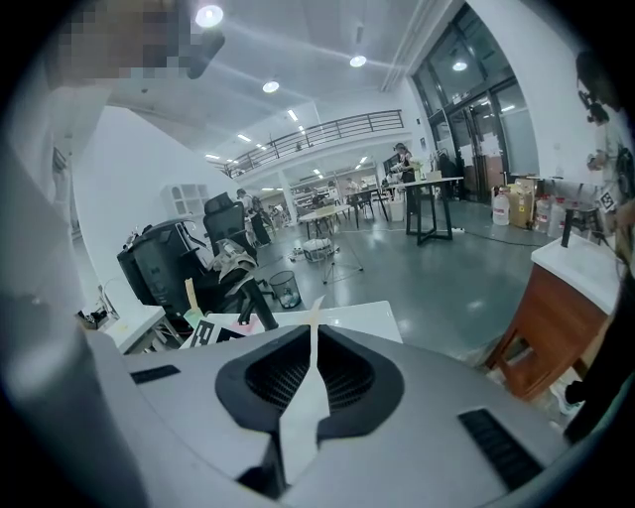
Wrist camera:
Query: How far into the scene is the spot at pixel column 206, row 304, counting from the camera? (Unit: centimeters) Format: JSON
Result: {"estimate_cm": 123.3}
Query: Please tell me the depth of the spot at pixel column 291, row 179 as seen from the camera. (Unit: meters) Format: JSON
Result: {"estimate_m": 5.781}
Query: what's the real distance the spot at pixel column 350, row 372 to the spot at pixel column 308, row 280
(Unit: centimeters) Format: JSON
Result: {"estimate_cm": 158.7}
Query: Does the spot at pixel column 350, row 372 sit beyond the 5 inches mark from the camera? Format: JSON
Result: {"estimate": false}
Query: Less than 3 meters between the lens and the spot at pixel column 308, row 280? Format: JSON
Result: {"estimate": true}
